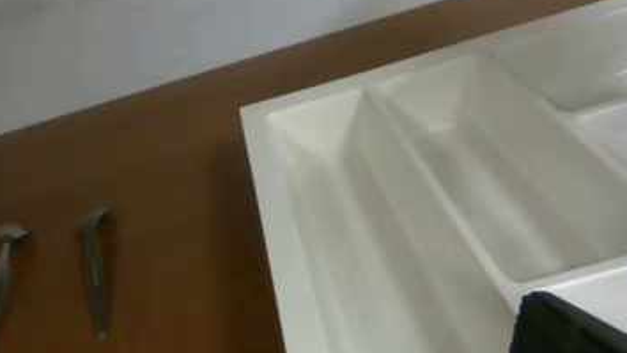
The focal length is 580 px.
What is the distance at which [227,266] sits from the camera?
37.7 centimetres

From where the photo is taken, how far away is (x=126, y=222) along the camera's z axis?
0.438m

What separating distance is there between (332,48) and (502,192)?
282mm

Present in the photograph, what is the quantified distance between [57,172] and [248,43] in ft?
0.795

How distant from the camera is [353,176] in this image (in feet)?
1.404

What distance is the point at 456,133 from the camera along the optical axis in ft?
1.432

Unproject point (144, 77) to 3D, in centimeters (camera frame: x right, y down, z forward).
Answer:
(-18.8, -10.9, 61.5)

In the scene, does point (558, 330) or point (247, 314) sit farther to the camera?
point (247, 314)

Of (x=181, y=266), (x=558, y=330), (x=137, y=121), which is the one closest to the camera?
(x=558, y=330)

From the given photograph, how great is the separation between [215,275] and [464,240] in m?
0.164

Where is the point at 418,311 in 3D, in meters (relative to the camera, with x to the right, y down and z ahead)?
(0.055, 0.071, 0.324)

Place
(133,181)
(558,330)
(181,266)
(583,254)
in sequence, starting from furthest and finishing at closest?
1. (133,181)
2. (181,266)
3. (583,254)
4. (558,330)

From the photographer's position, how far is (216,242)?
0.398 meters

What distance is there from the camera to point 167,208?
0.440m

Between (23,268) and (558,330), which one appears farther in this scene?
(23,268)

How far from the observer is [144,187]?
472 millimetres

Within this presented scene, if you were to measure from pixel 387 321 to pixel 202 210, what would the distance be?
6.73 inches

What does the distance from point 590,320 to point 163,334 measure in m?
0.294

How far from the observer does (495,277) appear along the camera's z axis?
261 millimetres

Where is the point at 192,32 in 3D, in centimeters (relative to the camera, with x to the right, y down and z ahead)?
(-13.1, -15.4, 59.9)

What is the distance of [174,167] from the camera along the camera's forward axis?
0.484 m

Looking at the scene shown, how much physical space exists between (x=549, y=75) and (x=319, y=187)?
0.608 ft

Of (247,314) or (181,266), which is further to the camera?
(181,266)
